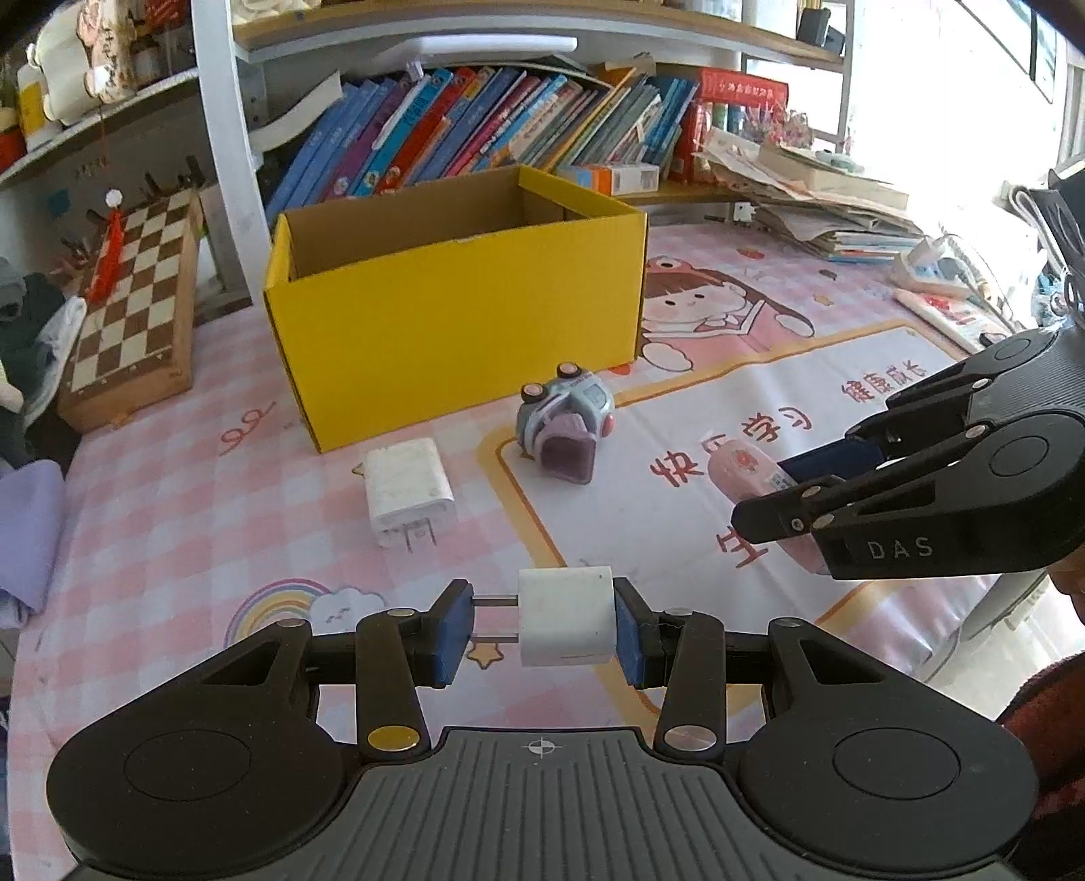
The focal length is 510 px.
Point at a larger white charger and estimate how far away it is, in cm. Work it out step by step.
Pixel: (407, 492)
Edges: (366, 500), (448, 480)
Size in pixels = √((448 - 366)² + (500 - 480)²) = 84 px
Actual size ≈ 4.4 cm
Distance = focal length × actual size / size in pixels = 510 × 4.4 / 84 = 26.7 cm
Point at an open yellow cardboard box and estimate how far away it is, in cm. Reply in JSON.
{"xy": [455, 326], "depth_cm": 29.2}
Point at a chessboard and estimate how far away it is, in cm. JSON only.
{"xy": [133, 316], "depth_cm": 34.7}
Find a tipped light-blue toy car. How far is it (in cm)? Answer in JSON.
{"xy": [567, 424], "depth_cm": 27.2}
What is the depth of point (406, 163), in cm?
54.1
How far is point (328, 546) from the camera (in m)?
0.256
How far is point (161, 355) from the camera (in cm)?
33.8
